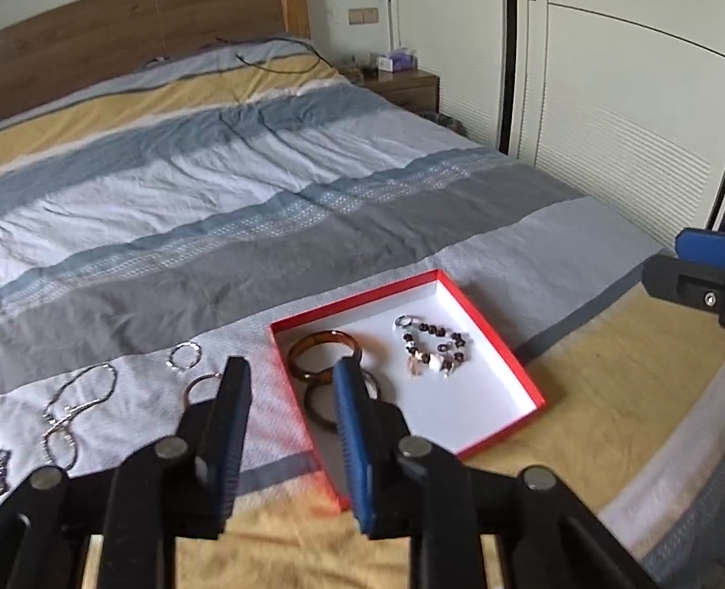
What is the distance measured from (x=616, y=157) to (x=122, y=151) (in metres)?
1.490

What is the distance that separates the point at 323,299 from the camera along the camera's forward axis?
495 mm

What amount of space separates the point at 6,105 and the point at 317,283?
5.540 ft

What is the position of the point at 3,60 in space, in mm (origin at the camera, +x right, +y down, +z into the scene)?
(-1415, -935, 1007)

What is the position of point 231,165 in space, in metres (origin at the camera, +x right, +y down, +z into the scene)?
(-0.267, -0.267, 0.805)

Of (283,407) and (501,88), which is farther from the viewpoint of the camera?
(501,88)

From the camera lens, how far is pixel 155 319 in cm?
47.0

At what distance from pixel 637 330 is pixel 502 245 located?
0.228m

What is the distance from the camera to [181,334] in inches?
17.92

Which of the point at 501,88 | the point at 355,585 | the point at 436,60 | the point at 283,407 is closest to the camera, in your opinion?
the point at 355,585

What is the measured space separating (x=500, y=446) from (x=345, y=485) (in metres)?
0.145

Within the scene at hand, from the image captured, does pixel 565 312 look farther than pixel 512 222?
No

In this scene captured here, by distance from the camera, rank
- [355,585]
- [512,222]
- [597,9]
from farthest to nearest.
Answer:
[597,9] → [512,222] → [355,585]

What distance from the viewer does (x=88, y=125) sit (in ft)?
3.436

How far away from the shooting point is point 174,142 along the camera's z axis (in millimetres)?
928

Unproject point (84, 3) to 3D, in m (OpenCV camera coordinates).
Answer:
(-1.060, -1.155, 1.075)

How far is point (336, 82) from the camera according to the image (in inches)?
51.06

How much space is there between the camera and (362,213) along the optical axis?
63.4 centimetres

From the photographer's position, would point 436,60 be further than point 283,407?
Yes

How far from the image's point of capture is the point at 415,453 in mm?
81

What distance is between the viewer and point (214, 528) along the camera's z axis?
0.219 feet

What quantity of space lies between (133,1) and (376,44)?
1226 mm

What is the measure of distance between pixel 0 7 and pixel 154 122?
103.4 centimetres
